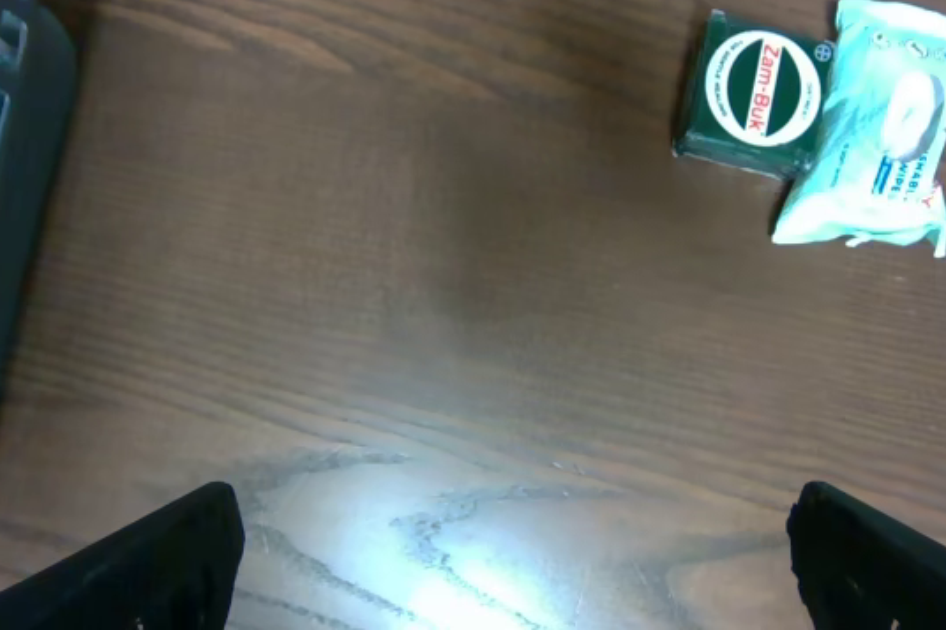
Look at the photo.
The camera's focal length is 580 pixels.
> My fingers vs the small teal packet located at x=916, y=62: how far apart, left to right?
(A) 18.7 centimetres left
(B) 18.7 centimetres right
(B) 18.7 centimetres right
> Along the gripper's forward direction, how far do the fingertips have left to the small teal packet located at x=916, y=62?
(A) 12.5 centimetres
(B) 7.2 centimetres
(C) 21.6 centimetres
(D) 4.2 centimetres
(C) 21.6 centimetres
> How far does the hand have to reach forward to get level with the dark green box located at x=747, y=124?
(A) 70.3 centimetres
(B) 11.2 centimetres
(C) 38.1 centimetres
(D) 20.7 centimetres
(D) 20.7 centimetres
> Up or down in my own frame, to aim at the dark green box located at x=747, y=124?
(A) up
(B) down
(A) up
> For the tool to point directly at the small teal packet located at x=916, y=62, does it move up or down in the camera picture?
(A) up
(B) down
(A) up
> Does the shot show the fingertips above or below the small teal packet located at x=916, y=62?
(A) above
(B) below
(B) below
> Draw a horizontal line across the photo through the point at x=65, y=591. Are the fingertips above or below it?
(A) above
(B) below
(A) above
